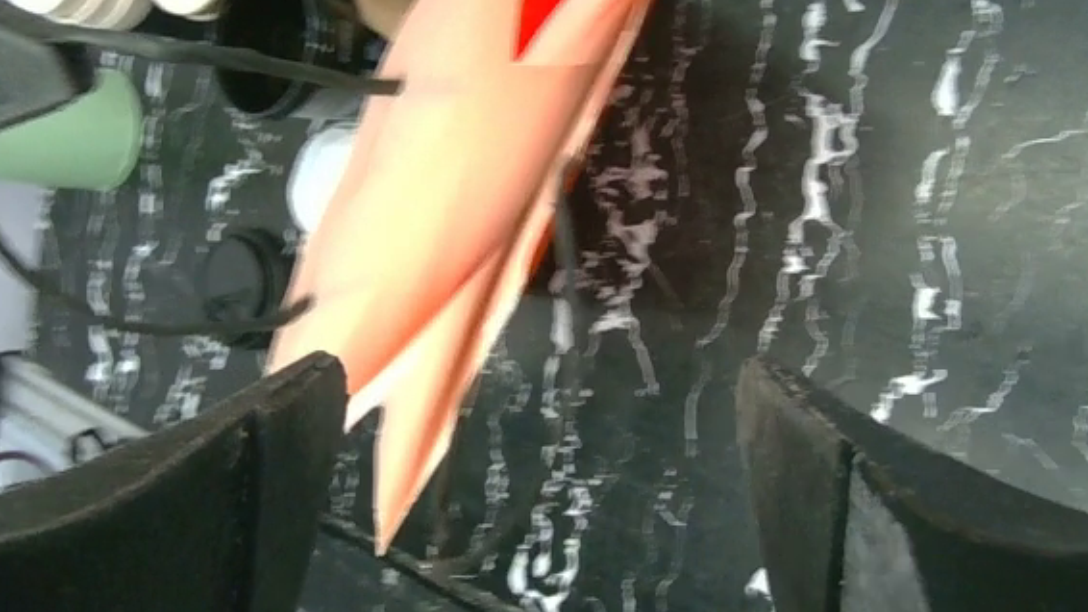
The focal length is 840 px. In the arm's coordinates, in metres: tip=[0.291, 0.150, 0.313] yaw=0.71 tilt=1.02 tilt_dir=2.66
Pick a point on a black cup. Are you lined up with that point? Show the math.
Black cup: at (264, 0)
Where the gripper would land if it went straight down: (875, 324)
Offset right in the picture: about -0.327 m
Offset up in the picture: about 0.194 m
Picture right, in the arm's axes = (cos(yaw), sin(yaw)) = (cos(0.71), sin(0.71)) = (0.758, 0.652)
Picture up, in the arm's axes = (-sin(yaw), cos(yaw)) = (-0.652, 0.758)
Move = offset right * picture right + offset up * picture up = -0.327 * (0.758, 0.652) + 0.194 * (-0.652, 0.758) = (-0.374, -0.066) m
Target = tip + move = (0.291, 0.150) + (-0.374, -0.066) = (-0.083, 0.084) m
Length of the move = sqrt((-0.374)^2 + (-0.066)^2) = 0.380 m
Lined up (within 0.02 m)? 0.380 >= 0.02, so no
